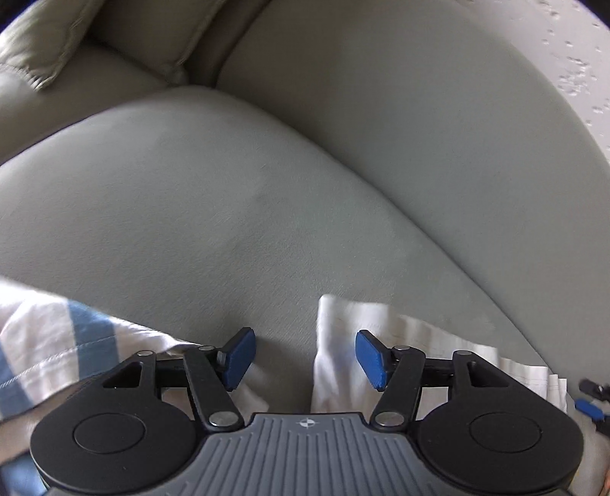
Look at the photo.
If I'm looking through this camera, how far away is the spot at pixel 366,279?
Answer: About 22.4 cm.
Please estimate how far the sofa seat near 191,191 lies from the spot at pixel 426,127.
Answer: About 27.0 cm.
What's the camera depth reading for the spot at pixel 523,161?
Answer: About 25.8 cm.
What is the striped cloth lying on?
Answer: It is lying on a grey sofa.
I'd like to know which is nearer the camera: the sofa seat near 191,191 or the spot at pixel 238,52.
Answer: The sofa seat near 191,191.
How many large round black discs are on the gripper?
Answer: There are two large round black discs on the gripper.
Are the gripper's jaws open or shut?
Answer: Open, spread apart
